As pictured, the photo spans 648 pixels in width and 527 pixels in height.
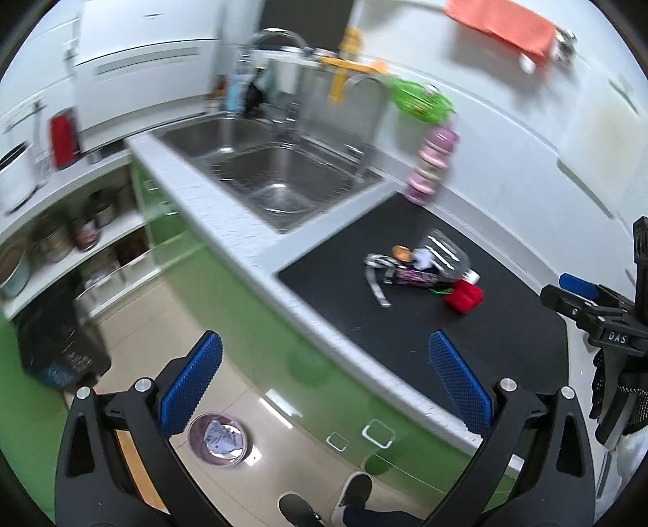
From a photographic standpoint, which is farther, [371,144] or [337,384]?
[371,144]

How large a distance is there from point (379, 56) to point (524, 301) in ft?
2.496

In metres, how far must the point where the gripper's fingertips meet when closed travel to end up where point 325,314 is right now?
0.203

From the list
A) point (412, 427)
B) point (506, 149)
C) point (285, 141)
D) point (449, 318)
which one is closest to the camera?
point (412, 427)

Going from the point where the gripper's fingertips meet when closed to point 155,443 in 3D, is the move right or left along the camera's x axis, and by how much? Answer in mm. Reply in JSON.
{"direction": "left", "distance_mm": 43}

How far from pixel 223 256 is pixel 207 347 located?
32.2 cm

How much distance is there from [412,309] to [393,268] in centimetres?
8.4

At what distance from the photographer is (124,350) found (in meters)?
0.865

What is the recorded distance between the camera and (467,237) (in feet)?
1.865

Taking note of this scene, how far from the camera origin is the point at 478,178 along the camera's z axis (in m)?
0.546

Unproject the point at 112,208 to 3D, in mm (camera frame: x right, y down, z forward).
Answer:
(-984, -252, 829)

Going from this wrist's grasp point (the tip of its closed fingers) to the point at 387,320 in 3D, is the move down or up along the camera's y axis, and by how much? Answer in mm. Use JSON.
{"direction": "down", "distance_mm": 49}

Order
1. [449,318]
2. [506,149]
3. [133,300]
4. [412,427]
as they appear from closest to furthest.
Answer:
[412,427] → [449,318] → [506,149] → [133,300]

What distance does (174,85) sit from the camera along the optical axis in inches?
23.99

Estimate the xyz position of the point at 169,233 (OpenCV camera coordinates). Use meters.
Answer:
(-0.448, -0.084, 0.625)

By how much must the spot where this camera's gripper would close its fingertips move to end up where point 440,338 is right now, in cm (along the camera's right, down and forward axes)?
(5.1, -0.2, -3.5)

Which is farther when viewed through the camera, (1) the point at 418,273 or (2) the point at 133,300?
(2) the point at 133,300

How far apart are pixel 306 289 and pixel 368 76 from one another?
0.472m

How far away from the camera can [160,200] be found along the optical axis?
523 mm

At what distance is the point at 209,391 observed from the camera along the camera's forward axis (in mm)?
884

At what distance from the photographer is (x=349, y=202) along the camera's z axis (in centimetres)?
53.9

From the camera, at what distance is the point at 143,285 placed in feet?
3.580

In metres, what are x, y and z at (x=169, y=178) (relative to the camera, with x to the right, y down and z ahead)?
(-0.357, -0.194, 0.475)

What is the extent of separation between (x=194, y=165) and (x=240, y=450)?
3.170 feet

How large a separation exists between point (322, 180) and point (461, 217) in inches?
16.28

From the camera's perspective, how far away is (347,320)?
13.03 inches

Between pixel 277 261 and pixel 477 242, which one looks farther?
pixel 477 242
